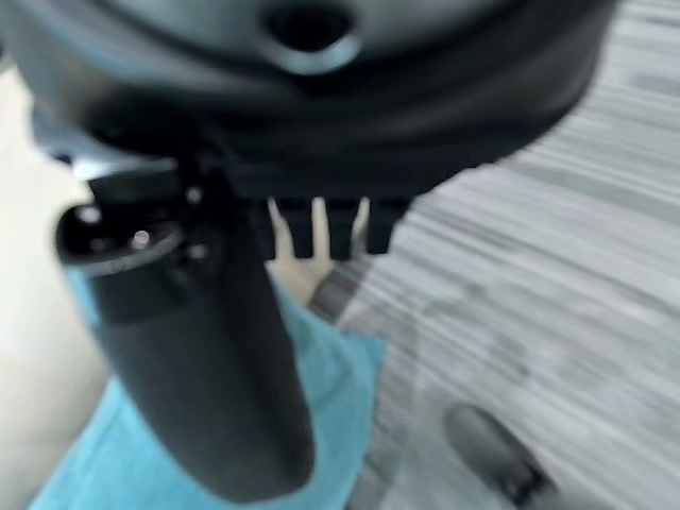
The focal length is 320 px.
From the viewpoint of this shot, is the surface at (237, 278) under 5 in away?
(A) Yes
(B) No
A
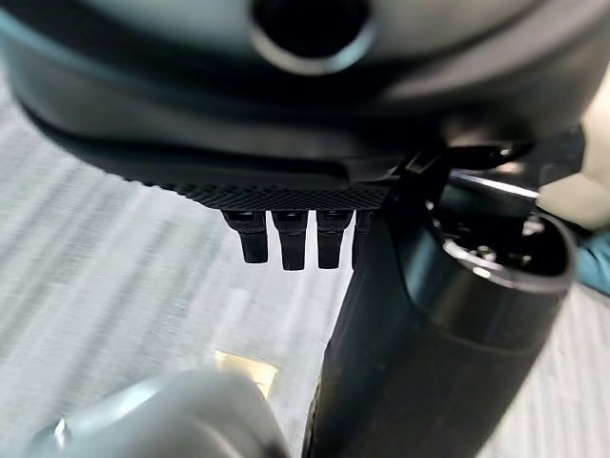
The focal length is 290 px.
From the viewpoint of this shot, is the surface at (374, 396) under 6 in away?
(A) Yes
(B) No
A
